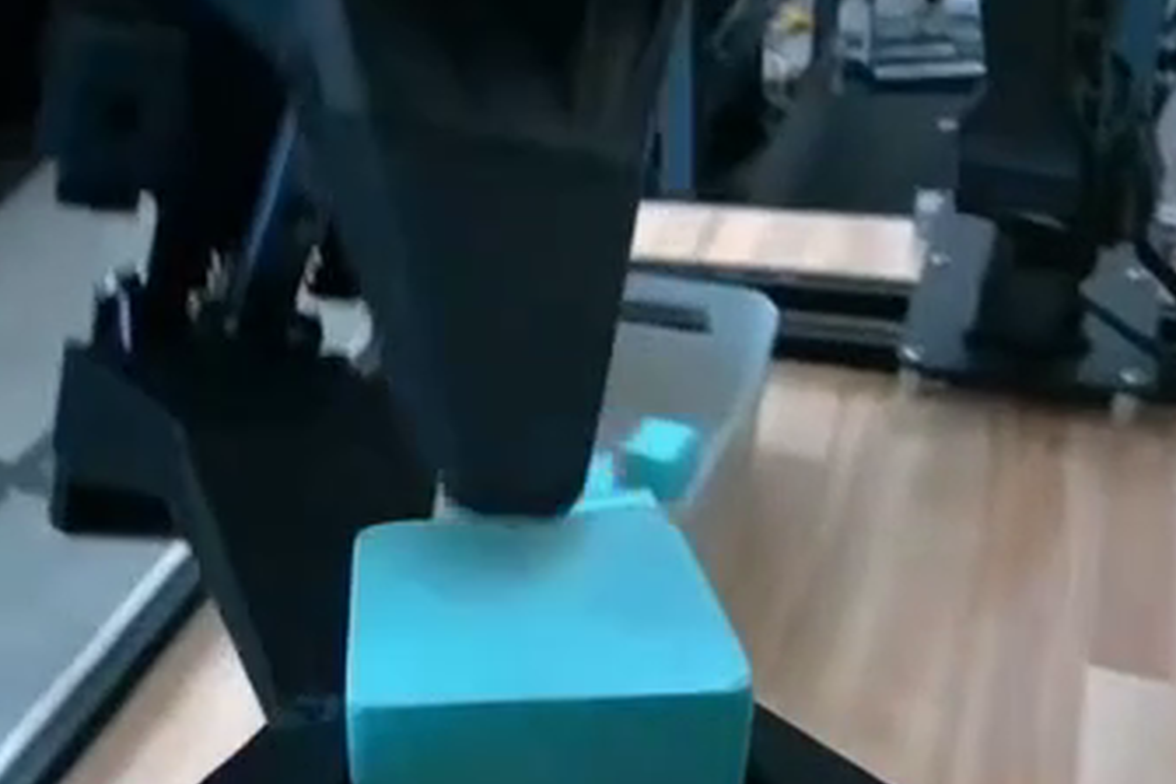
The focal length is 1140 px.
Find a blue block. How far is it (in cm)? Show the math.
Location: (544, 656)
Edge pixels: (352, 761), (744, 746)
Size in the image = √((744 − 352)² + (761 − 746)²) = 392 px
True size ≈ 2.9 cm
Depth = focal length × true size ÷ size in the image = 1140 × 2.9 ÷ 392 = 8.4 cm
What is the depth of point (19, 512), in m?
2.224
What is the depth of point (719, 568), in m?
0.568
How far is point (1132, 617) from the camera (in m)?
0.504
